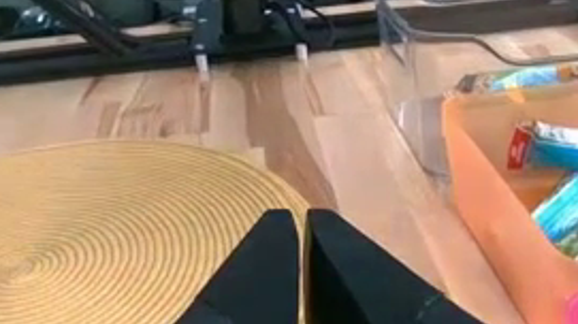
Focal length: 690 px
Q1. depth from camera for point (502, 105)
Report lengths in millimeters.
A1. roughly 441 millimeters

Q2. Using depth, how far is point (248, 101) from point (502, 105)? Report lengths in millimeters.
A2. roughly 267 millimeters

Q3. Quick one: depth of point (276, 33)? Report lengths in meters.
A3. roughly 0.762 meters

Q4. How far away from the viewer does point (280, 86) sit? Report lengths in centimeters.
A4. roughly 67.3 centimeters

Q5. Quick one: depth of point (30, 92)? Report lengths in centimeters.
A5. roughly 71.5 centimeters

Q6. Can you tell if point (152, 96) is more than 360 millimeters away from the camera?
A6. yep

